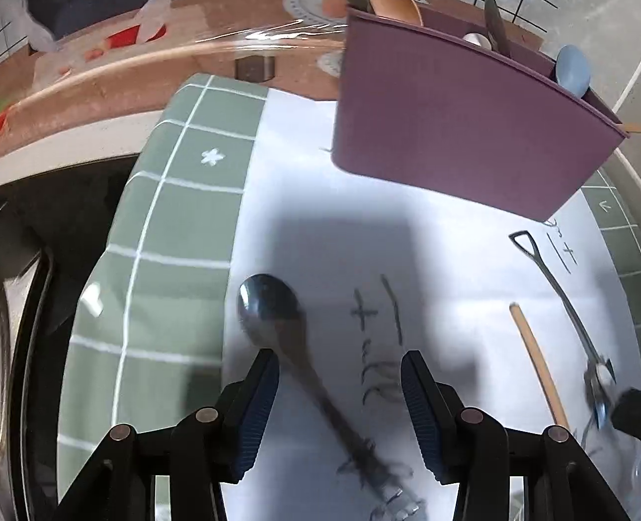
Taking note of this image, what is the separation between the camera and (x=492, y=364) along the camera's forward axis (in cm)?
13.1

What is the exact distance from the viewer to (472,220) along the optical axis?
0.598ft

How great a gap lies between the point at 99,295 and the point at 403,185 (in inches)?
7.40

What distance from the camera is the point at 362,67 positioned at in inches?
5.05

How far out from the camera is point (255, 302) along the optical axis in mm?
137

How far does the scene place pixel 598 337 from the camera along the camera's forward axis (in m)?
0.14

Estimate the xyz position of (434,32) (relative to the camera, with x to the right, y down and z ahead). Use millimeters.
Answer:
(49, -103, 102)

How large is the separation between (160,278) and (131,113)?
0.20 meters

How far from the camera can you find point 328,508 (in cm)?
9.4

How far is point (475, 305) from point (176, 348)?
150 millimetres

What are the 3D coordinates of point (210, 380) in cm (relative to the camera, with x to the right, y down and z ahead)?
(-4.7, 5.0, 11.7)

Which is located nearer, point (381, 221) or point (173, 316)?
point (173, 316)

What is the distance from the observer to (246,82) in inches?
8.43

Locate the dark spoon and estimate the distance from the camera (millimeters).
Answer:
(289, 338), 131 millimeters

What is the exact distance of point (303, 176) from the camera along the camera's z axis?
0.601 ft

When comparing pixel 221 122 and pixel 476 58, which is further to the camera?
pixel 221 122

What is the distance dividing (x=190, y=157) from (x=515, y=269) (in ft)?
0.70

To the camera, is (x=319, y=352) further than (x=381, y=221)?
No
